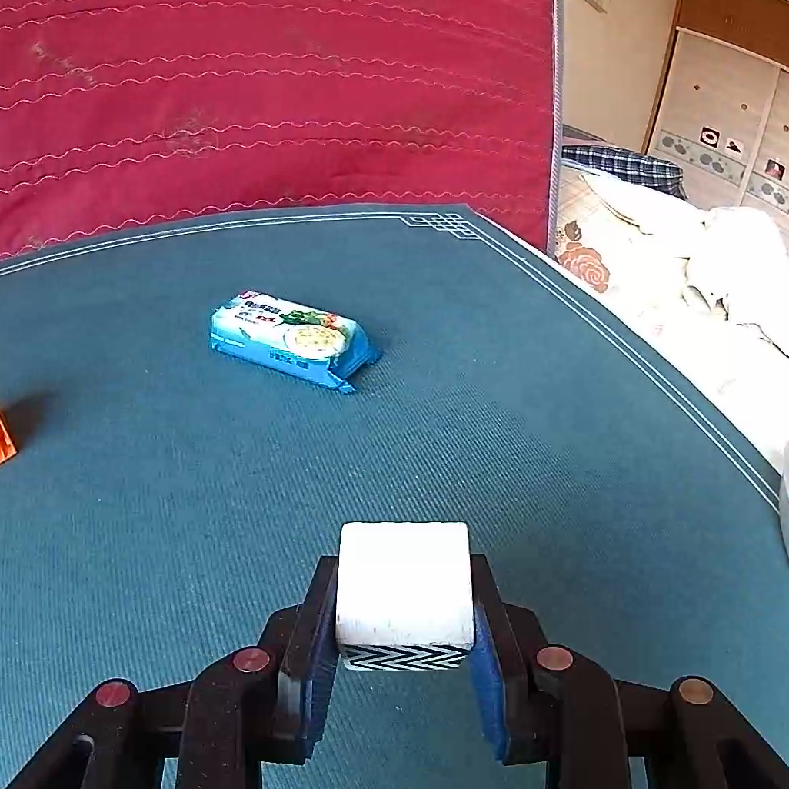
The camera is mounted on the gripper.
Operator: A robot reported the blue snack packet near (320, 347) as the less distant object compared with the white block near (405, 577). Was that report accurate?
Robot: no
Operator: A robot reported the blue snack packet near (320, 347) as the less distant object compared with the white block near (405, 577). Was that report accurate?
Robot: no
